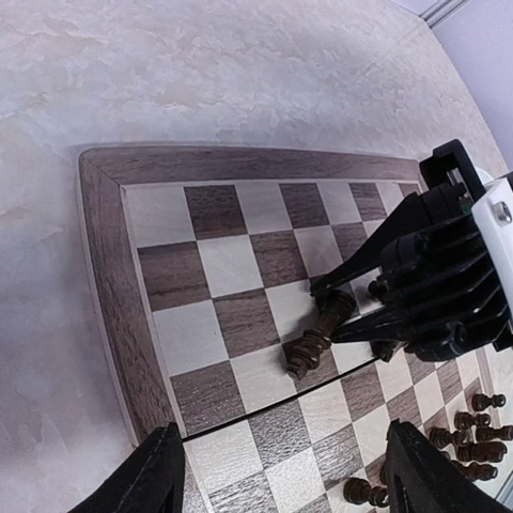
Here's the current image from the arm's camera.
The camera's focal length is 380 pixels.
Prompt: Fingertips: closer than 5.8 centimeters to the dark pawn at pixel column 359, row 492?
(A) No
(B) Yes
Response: A

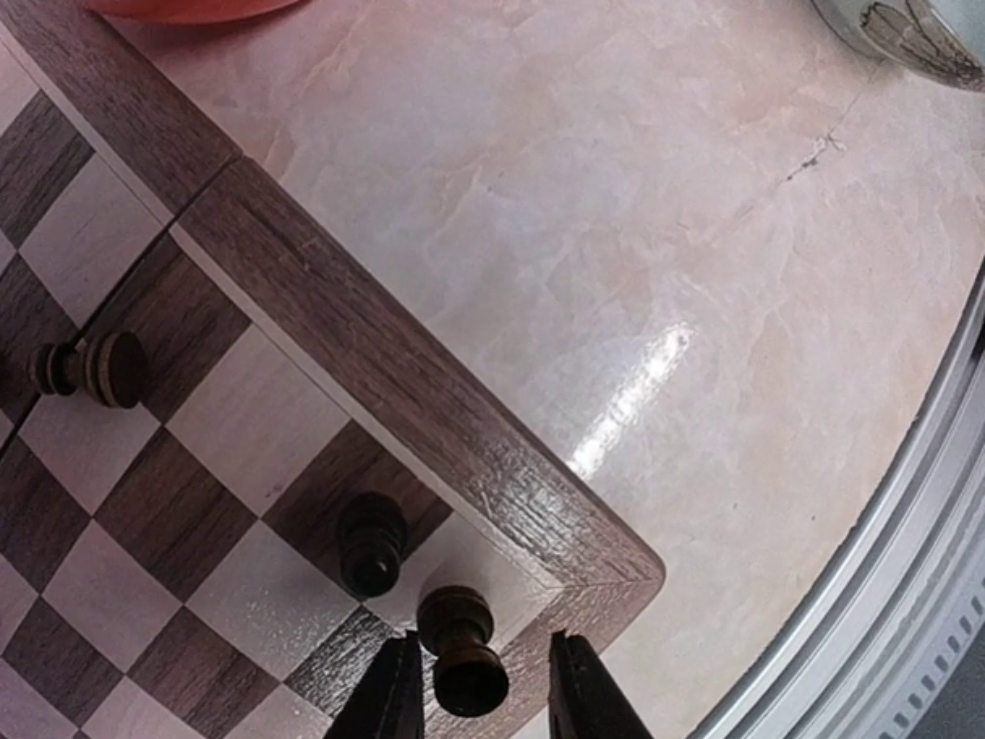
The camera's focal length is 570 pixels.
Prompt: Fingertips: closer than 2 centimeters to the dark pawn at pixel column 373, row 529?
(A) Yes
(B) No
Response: B

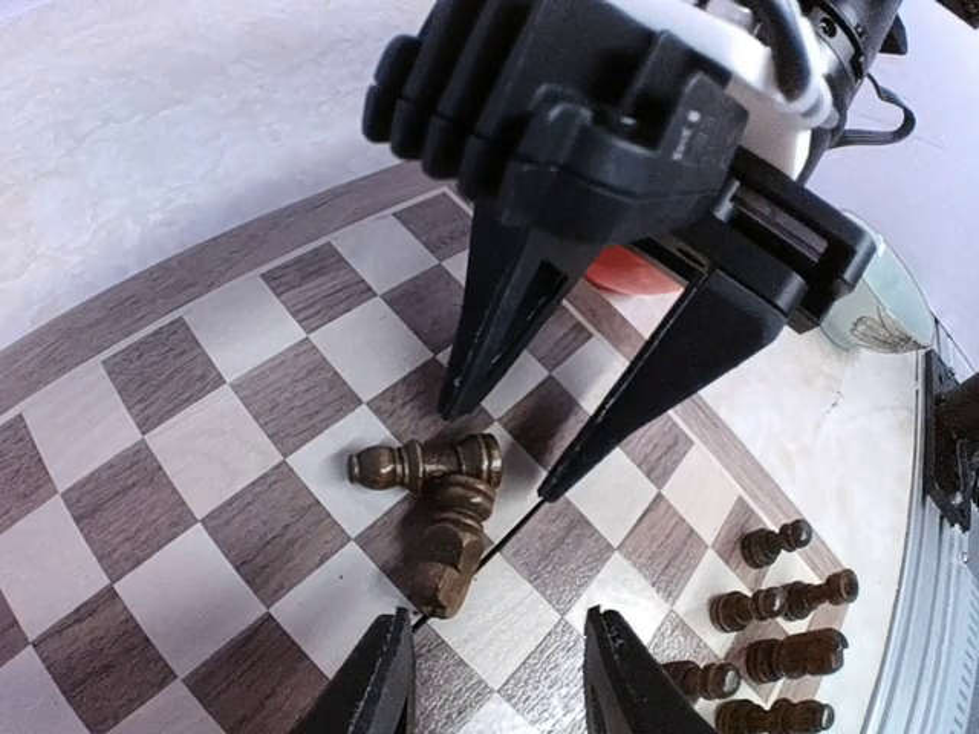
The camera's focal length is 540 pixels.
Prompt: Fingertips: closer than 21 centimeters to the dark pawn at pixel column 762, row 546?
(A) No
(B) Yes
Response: B

